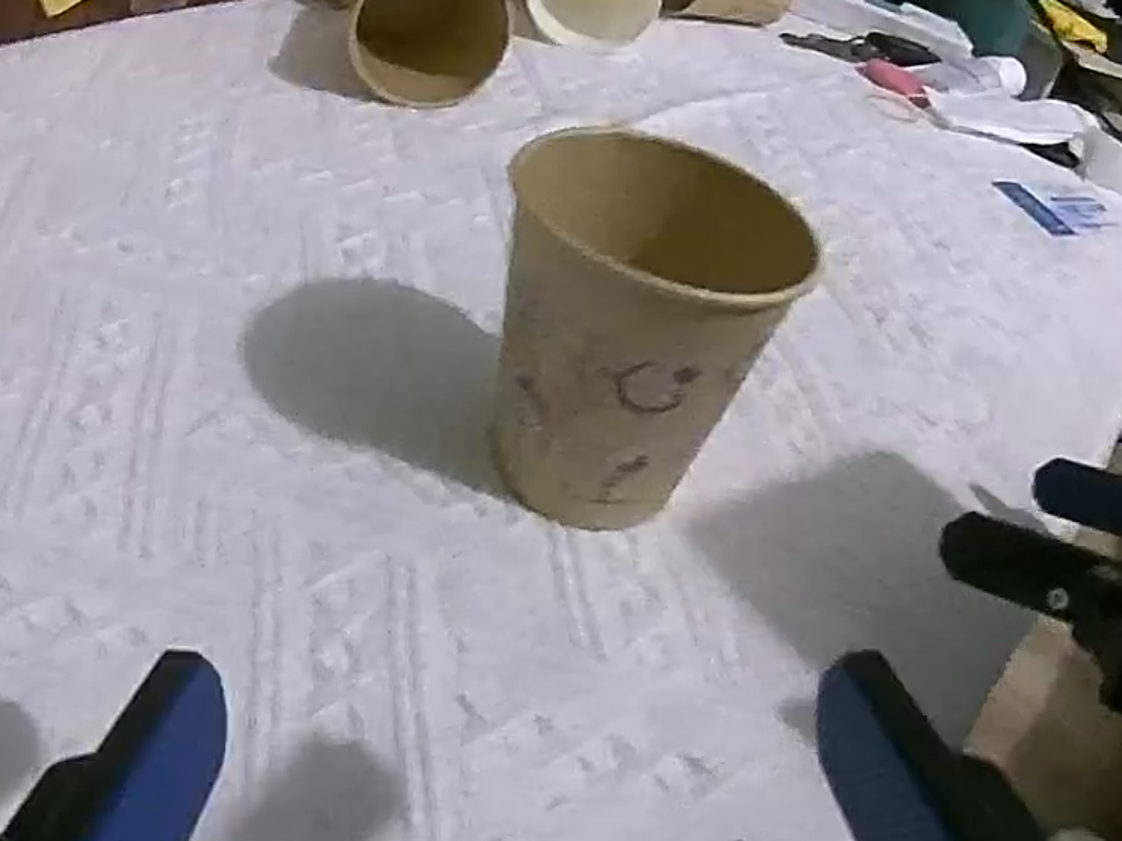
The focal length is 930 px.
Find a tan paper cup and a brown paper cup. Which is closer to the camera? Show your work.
Tan paper cup: pixel (632, 391), depth ≈ 20.7 cm
Brown paper cup: pixel (431, 15), depth ≈ 41.3 cm
Compare the depths: 20.7 < 41.3
Answer: tan paper cup
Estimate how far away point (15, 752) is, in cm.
16.4
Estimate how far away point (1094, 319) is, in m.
0.41
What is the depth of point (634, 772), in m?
0.20
